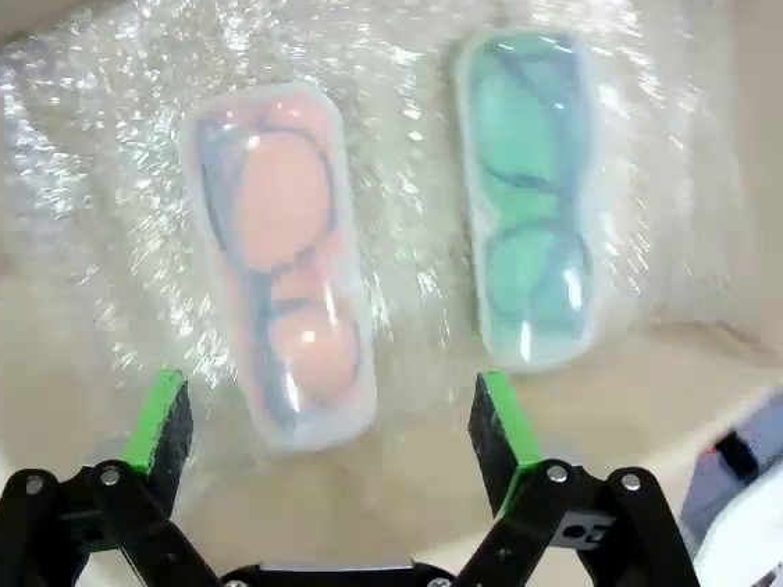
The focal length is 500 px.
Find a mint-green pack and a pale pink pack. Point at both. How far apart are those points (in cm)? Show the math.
Mint-green pack: at (531, 198), depth ≈ 20.4 cm
Pale pink pack: at (280, 260), depth ≈ 22.3 cm
Offset across the image ≈ 11.2 cm
Depth offset = 22.3 - 20.4 = 1.9 cm
Distance = √(offset across the image² + depth offset²) = √(11.2² + 1.9²) = 11.4 cm
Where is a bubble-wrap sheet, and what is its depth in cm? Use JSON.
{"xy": [352, 45], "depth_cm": 19.1}
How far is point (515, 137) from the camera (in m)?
0.20
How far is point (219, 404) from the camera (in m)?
0.25
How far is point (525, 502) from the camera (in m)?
0.08
